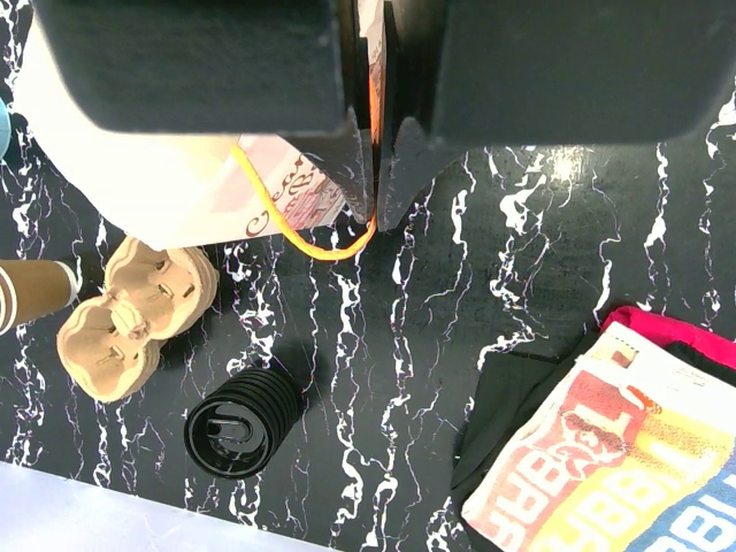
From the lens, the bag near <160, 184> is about 21.3 centimetres away.
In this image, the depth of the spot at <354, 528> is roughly 51.9 centimetres.
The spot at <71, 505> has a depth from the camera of 56.9 centimetres.
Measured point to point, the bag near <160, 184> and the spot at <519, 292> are 34.2 centimetres apart.
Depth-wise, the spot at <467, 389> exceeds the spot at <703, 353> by 9.3 centimetres.
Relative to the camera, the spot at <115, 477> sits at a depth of 59.7 centimetres.
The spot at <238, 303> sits 51.6 centimetres from the camera.
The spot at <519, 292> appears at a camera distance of 44.0 centimetres.
